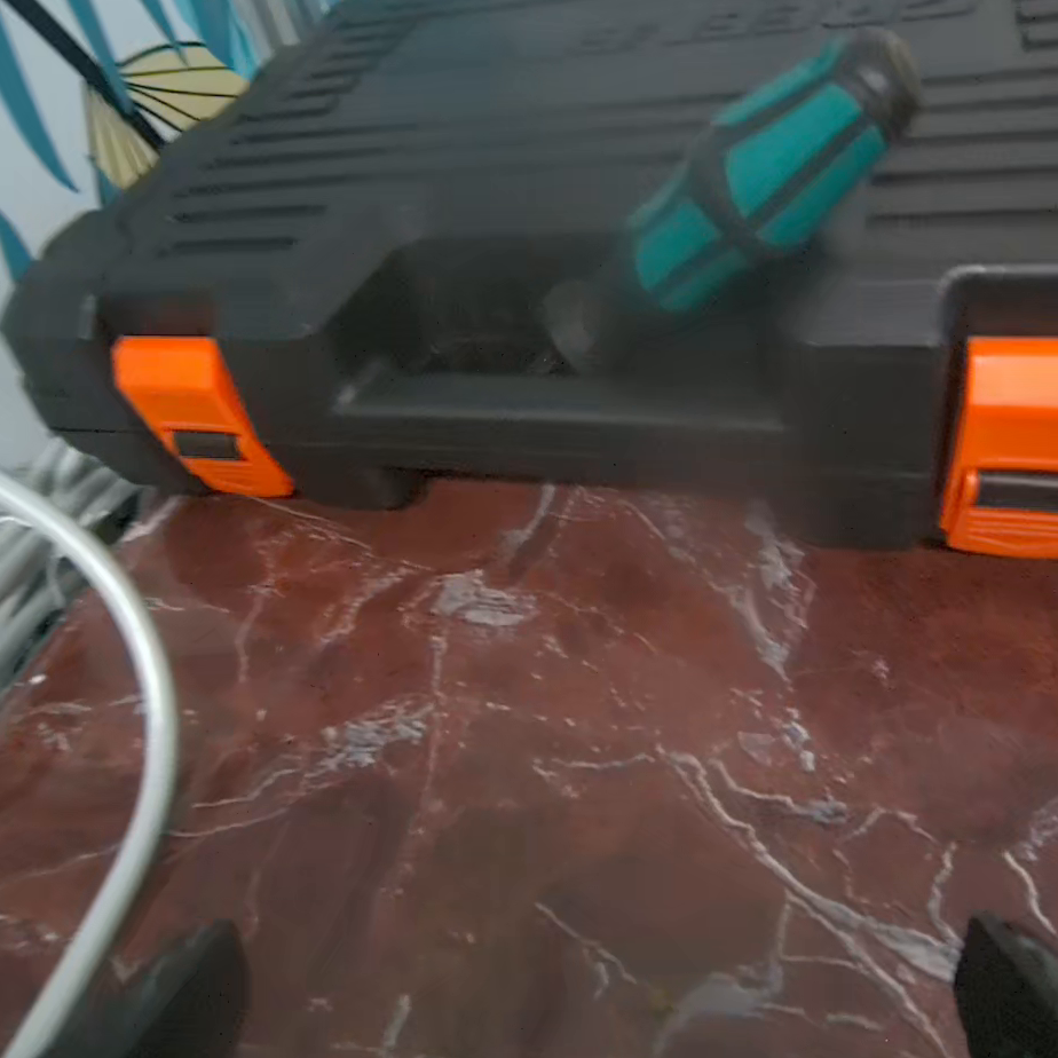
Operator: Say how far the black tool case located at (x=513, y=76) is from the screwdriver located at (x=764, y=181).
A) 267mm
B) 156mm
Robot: B
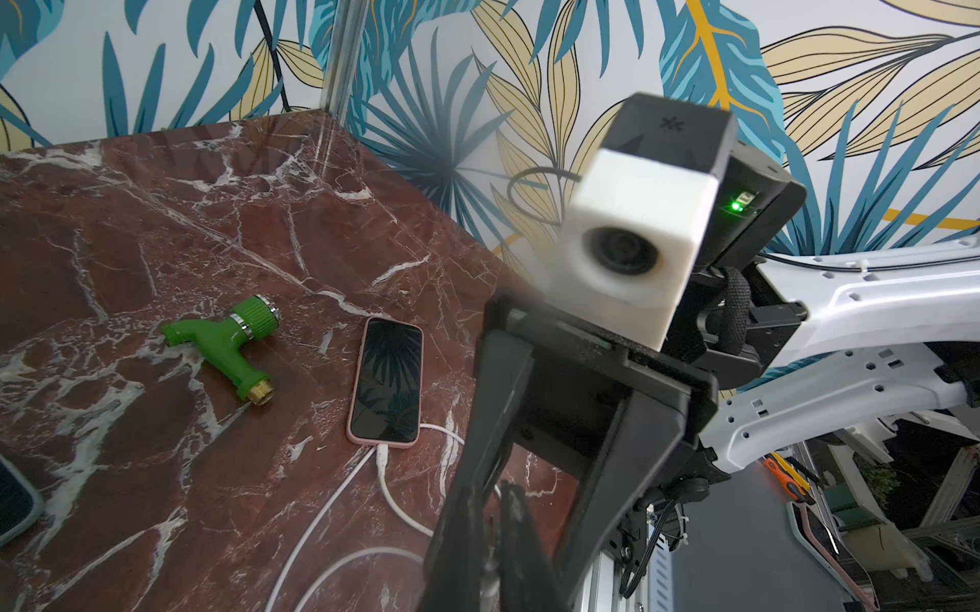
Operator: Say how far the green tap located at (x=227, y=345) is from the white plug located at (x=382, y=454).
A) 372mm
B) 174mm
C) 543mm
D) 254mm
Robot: B
